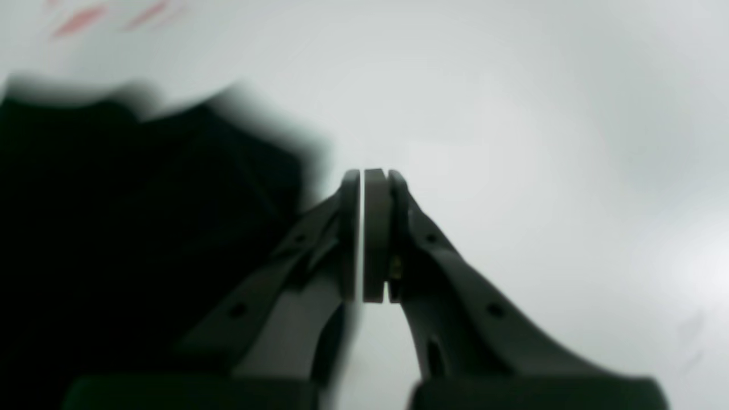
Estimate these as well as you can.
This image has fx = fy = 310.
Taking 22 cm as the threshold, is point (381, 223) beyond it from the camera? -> No.
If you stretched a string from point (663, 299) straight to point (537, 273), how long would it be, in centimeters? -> The distance is about 5.3 cm.
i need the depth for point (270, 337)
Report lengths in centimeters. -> 6.0 cm, roughly.
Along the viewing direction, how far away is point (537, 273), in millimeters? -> Somewhere near 146 mm.
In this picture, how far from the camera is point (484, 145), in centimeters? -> 15.9 cm, roughly.
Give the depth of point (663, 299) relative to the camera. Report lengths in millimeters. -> I'd estimate 136 mm.
